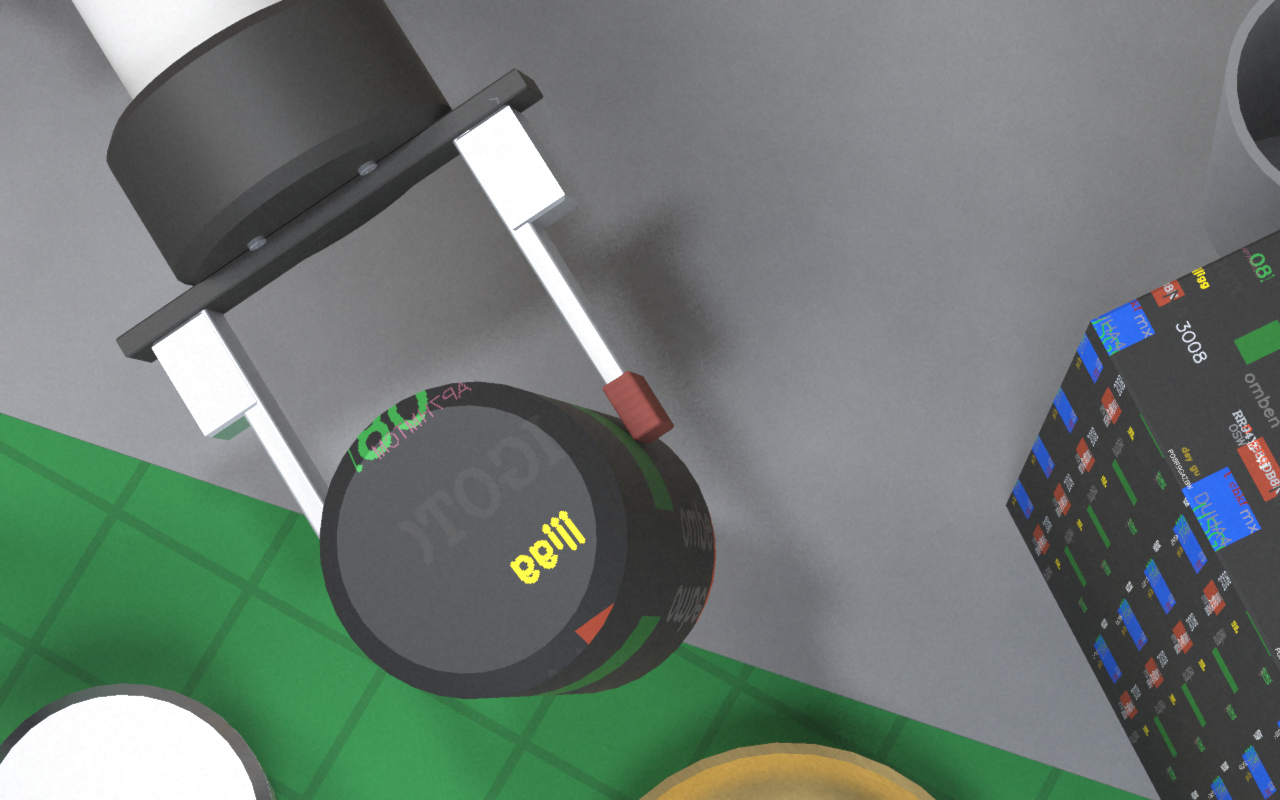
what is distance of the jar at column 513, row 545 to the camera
roughly 87.5 cm

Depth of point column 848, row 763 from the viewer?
roughly 105.6 cm

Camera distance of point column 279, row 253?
roughly 95.3 cm

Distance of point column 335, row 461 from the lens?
roughly 109.8 cm

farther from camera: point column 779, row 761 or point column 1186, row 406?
point column 779, row 761

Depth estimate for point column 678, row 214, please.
roughly 111.6 cm

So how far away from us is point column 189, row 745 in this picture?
roughly 104.4 cm

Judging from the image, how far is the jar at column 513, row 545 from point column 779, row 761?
roughly 20.7 cm

